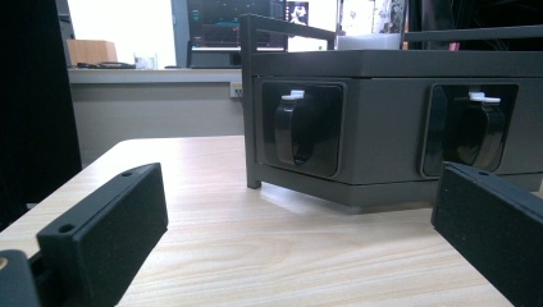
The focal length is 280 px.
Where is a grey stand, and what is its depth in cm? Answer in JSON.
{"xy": [384, 128], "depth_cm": 21.8}
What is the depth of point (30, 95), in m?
1.00
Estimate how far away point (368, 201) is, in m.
0.23
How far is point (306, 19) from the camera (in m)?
1.83
